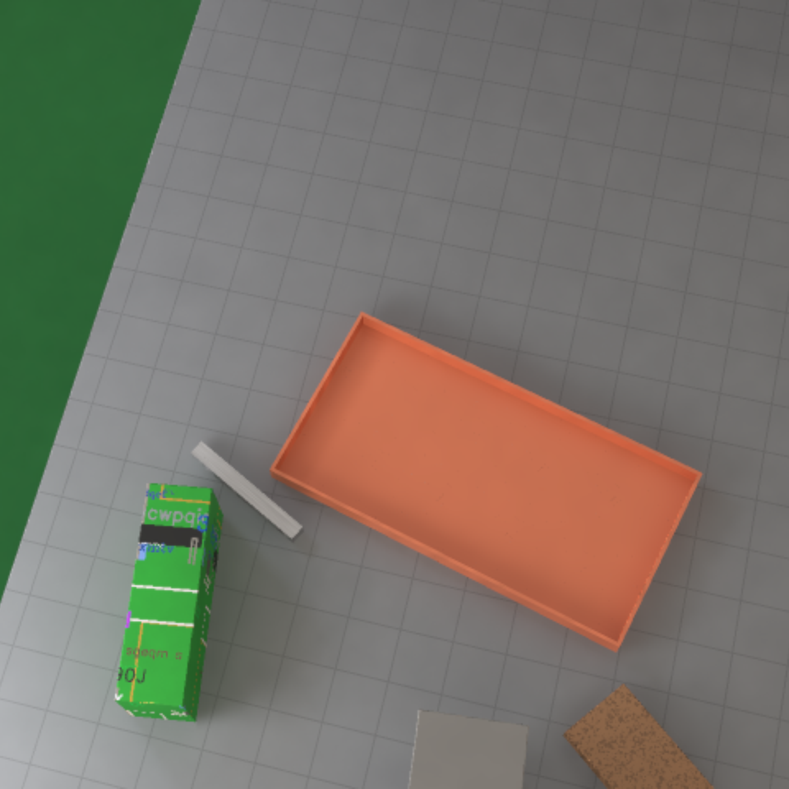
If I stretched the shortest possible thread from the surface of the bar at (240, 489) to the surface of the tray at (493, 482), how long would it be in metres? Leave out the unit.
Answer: 0.018
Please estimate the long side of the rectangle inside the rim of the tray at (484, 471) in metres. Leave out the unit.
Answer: 0.331
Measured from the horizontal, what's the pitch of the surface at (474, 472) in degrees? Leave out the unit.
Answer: 0
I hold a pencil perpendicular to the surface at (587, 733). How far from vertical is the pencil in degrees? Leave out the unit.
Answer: 0
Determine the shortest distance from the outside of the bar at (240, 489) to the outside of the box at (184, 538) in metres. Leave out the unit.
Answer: 0.022
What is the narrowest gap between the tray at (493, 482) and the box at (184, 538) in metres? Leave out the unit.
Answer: 0.055
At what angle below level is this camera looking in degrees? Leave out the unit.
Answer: 69
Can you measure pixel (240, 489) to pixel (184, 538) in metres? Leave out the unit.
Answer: 0.100
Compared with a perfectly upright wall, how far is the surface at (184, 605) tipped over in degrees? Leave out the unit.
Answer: 90
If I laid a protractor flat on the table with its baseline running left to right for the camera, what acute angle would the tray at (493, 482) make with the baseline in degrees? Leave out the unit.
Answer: 28
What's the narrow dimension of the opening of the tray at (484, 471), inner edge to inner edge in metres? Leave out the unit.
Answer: 0.167
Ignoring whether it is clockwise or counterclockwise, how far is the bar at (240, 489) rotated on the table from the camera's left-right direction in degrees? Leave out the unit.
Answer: 41
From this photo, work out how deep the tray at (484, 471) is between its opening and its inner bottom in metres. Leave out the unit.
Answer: 0.018
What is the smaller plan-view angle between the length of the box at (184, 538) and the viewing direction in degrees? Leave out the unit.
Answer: 6
